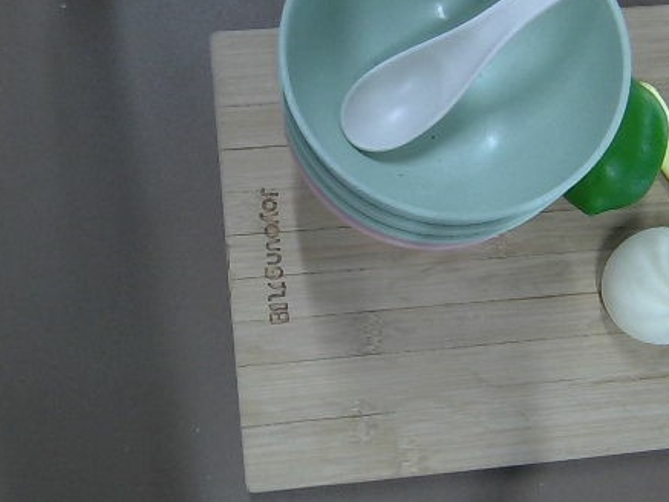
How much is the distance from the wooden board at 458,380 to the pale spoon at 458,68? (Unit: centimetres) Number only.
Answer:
15.6
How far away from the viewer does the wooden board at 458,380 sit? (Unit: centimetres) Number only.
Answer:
36.4
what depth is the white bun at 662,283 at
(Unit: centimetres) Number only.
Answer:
34.2
